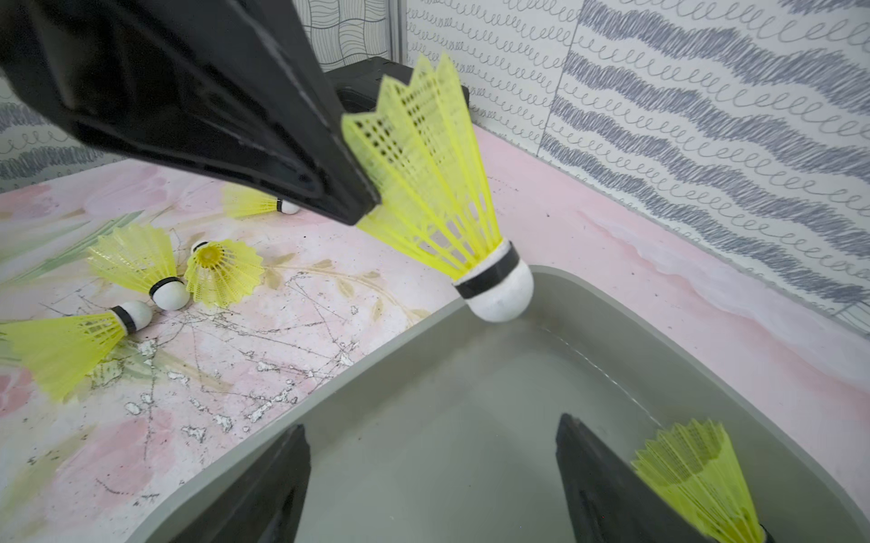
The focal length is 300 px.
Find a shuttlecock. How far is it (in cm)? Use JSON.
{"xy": [412, 142], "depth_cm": 8.4}
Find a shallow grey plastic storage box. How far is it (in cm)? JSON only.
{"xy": [430, 428], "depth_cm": 23.5}
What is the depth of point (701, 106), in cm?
35.6
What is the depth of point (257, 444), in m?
0.170
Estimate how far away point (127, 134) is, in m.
0.080
